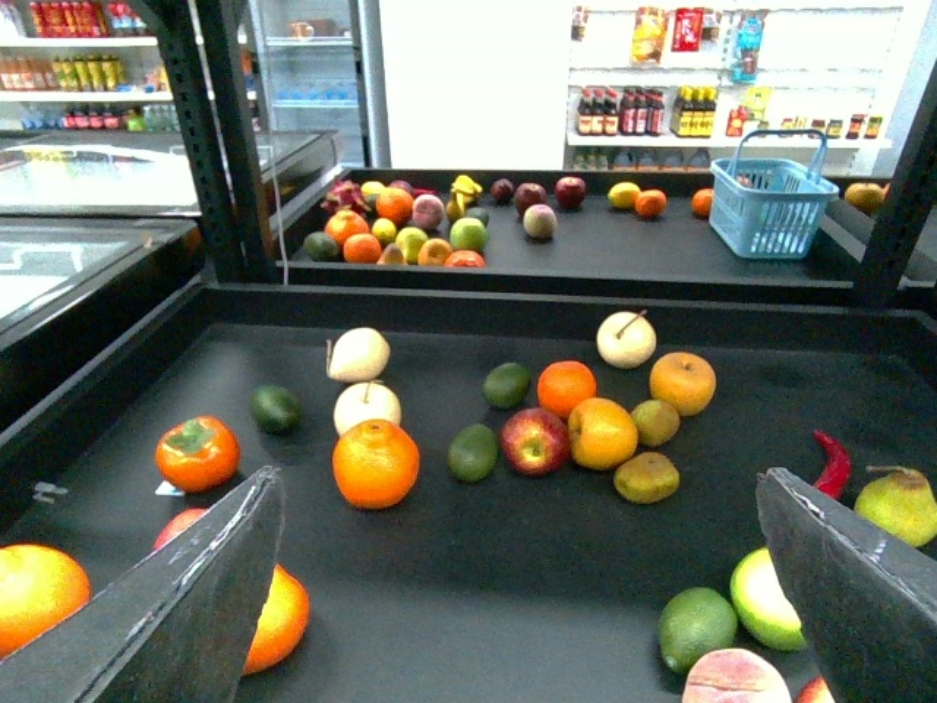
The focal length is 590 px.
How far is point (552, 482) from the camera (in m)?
0.71
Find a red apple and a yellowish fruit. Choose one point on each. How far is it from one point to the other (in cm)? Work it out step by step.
Red apple: pixel (538, 441), depth ~ 70.3 cm
Yellowish fruit: pixel (658, 422), depth ~ 75.0 cm
Gap in the image plane ~ 16.1 cm
Depth gap = 75.0 - 70.3 = 4.7 cm
Distance = sqrt(gap in the image plane**2 + depth gap**2) = sqrt(16.1**2 + 4.7**2) = 16.8 cm
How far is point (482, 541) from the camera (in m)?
0.63
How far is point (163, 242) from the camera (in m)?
1.08
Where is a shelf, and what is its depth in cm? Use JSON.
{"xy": [483, 573], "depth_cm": 59.9}
